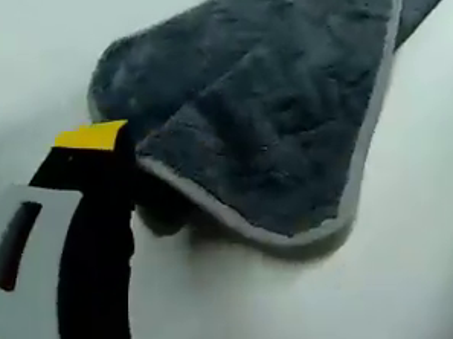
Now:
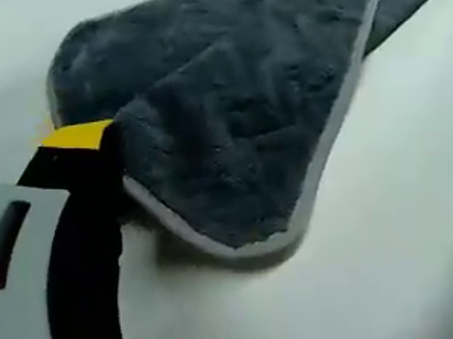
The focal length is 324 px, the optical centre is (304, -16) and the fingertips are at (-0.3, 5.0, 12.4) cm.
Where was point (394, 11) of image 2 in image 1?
[418, 5]
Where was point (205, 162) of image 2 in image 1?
[254, 161]
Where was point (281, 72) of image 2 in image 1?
[318, 72]
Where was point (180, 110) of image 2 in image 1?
[227, 115]
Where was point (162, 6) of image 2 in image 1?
[192, 19]
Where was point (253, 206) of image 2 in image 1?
[303, 198]
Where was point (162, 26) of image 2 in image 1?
[196, 38]
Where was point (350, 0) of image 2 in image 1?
out of view
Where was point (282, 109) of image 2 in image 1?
[323, 106]
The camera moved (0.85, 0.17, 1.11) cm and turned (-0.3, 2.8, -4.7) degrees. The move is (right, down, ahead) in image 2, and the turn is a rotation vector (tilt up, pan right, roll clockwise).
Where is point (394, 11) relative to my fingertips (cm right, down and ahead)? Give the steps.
Same point in image 1: (418, 5)
Lens distortion: small
Corrected for the turn = (418, 5) rotated by (0.3, -2.8, 4.7) degrees = (398, 11)
Parallax in x = 398 - 394 = 4 px, too small to triangulate
Depth ≈ 27.4 cm
Right of the camera ≈ 7.8 cm
Down from the camera ≈ 2.3 cm
Offset = (right, down, depth) - fingertips = (7.8, 2.3, 27.4) - (-0.3, 5.0, 12.4) = (8.1, -2.7, 15.0) cm
Would closing now pinch that exact spot? no
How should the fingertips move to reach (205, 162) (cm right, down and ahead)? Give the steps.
Same point in image 1: (254, 161)
Lens distortion: too large to triangulate
Depth ≈ 13.6 cm
Right of the camera ≈ -4.9 cm
Down from the camera ≈ 8.7 cm
Offset = (right, down, depth) - fingertips = (-4.9, 8.7, 13.6) - (-0.3, 5.0, 12.4) = (-4.6, 3.7, 1.2) cm
Would closing now pinch that exact spot? no
